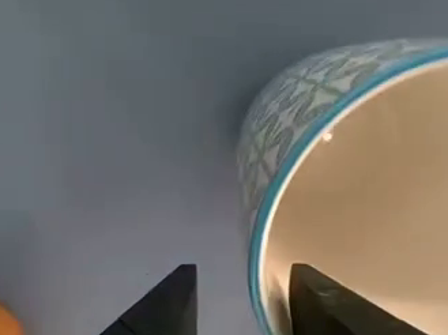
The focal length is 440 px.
jaws-to-teal-patterned mug at pixel [432, 203] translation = 57 millimeters right / 12 millimeters up / 33 millimeters forward.
